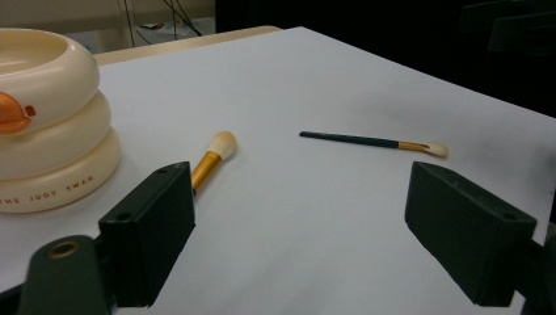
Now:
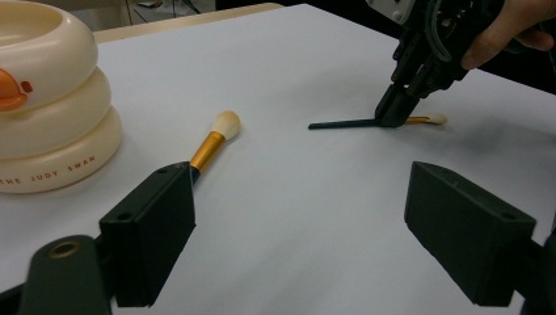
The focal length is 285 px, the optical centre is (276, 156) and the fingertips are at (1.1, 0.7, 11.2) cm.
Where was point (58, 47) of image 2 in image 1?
[62, 73]
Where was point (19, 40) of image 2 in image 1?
[23, 66]
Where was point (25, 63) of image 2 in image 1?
[30, 88]
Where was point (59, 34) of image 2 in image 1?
[64, 61]
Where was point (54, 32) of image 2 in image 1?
[59, 58]
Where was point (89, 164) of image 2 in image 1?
[88, 184]
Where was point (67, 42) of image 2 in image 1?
[71, 68]
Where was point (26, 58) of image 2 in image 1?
[31, 83]
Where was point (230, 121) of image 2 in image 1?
[226, 141]
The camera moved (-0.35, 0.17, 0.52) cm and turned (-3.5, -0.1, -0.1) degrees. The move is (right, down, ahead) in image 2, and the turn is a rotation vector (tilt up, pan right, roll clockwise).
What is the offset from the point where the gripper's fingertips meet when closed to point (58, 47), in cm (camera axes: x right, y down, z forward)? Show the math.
Match in image 1: (62, 73)
Lens distortion: small
Without the rotation = (62, 73) rotated by (3.5, 0.1, 0.1) degrees = (59, 53)
Disparity in y = 53 - 47 = 6 px, too small to triangulate
Depth ≈ 16.0 cm
Right of the camera ≈ -12.4 cm
Down from the camera ≈ -6.2 cm
Offset = (right, down, depth) - fingertips = (-12.4, -6.2, 16.0) - (1.1, 0.7, 11.2) = (-13.5, -6.9, 4.8) cm
Between the fingers? no
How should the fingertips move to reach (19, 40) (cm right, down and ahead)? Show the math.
Match in image 1: (23, 66)
Lens distortion: small
Without the rotation = (23, 66) rotated by (3.5, 0.1, 0.1) degrees = (19, 46)
Disparity in y = 46 - 40 = 6 px, too small to triangulate
Depth ≈ 20.1 cm
Right of the camera ≈ -18.3 cm
Down from the camera ≈ -8.3 cm
Offset = (right, down, depth) - fingertips = (-18.3, -8.3, 20.1) - (1.1, 0.7, 11.2) = (-19.4, -9.0, 8.9) cm
Between the fingers? no
